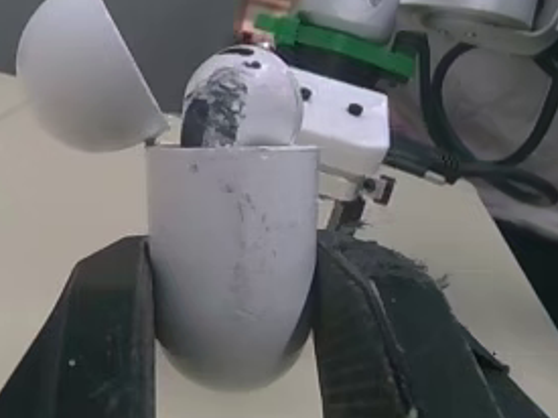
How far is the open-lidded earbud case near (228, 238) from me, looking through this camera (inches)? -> 3.4 inches
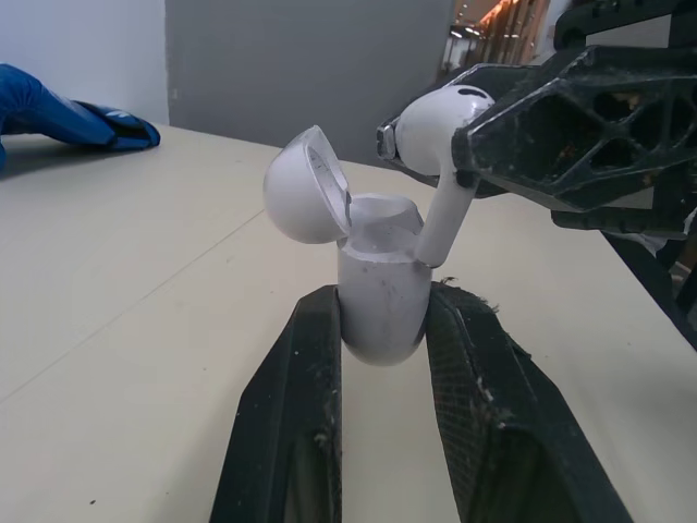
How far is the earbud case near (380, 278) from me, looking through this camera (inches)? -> 3.2 inches
